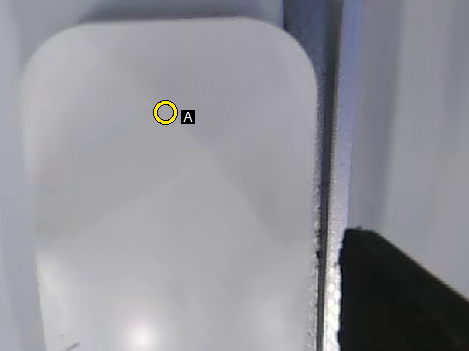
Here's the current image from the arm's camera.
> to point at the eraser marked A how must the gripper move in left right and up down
Right: 0.1 inches and up: 0.9 inches.
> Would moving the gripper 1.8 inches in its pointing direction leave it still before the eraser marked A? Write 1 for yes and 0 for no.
0
